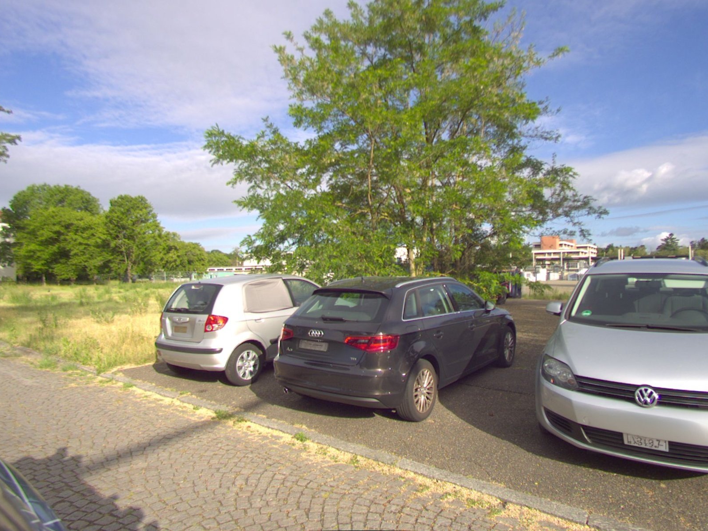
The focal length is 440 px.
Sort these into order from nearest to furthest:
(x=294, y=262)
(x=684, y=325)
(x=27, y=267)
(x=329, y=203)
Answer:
(x=684, y=325), (x=329, y=203), (x=294, y=262), (x=27, y=267)

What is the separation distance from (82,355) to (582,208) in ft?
44.7

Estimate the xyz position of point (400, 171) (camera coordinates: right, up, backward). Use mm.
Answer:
(1007, 1978, -9538)

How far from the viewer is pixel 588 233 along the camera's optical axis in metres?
14.6

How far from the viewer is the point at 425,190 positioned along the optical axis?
11.8 m

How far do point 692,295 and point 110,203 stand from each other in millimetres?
61817

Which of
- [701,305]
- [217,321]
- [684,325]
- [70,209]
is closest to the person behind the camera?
[684,325]

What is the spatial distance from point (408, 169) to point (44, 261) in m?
69.8

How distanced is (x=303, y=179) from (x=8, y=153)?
5763 centimetres

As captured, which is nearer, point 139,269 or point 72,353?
point 72,353

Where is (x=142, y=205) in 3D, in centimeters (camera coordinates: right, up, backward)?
(-2776, 766, -5881)

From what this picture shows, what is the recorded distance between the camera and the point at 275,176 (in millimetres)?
11120

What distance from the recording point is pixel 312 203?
10.4m

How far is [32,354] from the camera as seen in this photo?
29.9ft

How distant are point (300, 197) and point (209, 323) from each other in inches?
189

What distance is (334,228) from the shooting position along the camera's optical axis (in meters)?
9.48

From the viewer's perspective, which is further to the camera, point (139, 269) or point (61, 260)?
point (61, 260)

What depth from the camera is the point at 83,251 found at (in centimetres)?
6119

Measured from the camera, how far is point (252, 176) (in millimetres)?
11319

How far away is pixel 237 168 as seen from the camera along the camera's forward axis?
11.1m

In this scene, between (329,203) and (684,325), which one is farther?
(329,203)

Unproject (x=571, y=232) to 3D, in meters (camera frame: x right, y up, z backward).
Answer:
(6.72, 0.97, -13.41)

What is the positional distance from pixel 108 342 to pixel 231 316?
14.0 feet
